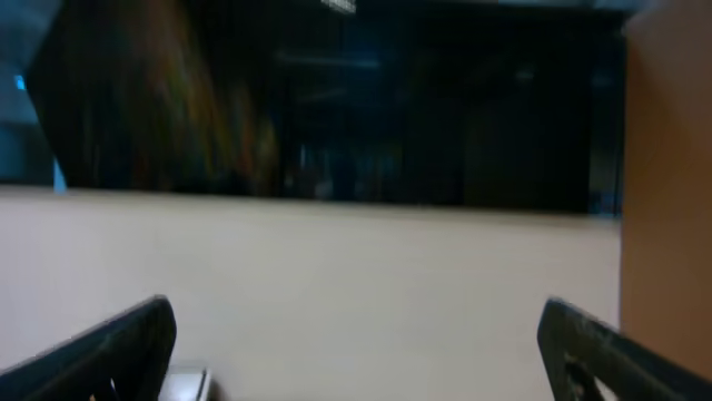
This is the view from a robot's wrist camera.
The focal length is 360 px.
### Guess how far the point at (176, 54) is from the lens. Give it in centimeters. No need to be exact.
About 66 cm.

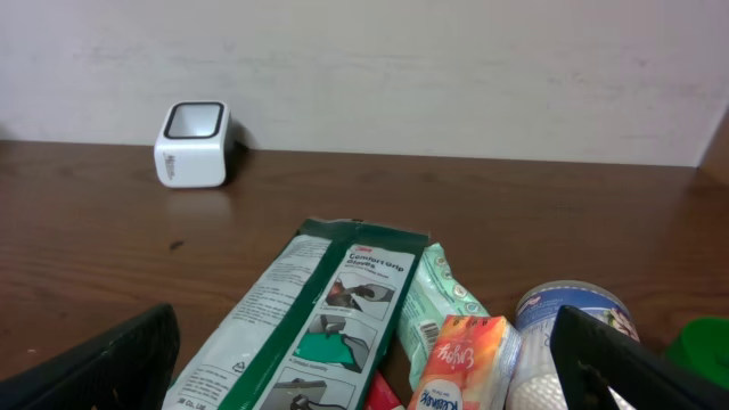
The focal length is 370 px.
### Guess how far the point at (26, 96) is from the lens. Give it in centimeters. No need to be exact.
About 60 cm.

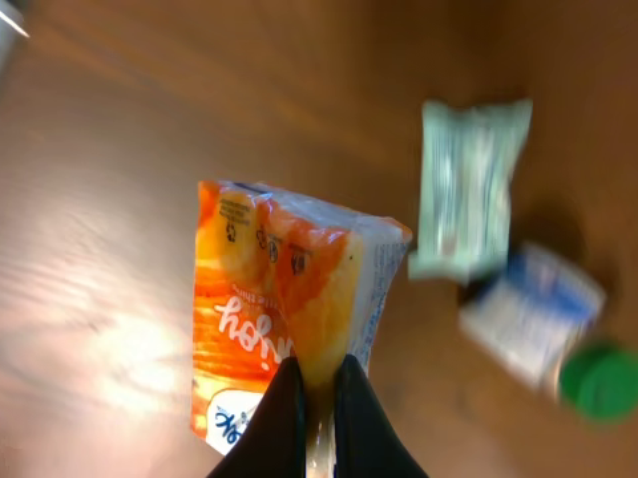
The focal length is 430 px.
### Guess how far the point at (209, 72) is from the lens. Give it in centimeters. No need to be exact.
About 29 cm.

